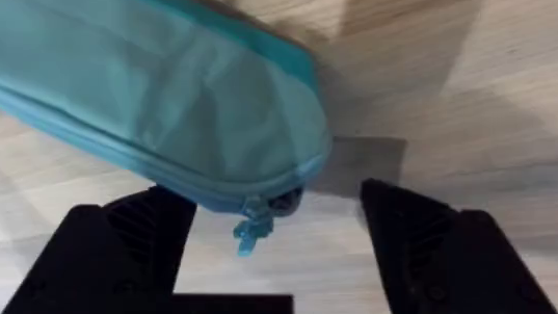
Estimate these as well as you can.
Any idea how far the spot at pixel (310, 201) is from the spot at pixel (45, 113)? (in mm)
~160 millimeters
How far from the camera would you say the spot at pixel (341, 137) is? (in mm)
~223 millimeters
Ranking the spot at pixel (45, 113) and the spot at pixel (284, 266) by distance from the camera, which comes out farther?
The spot at pixel (284, 266)
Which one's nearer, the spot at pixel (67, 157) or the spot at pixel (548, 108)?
The spot at pixel (548, 108)
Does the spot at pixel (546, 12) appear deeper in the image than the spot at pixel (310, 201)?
No
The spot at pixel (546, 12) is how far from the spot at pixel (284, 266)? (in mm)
~222 millimeters
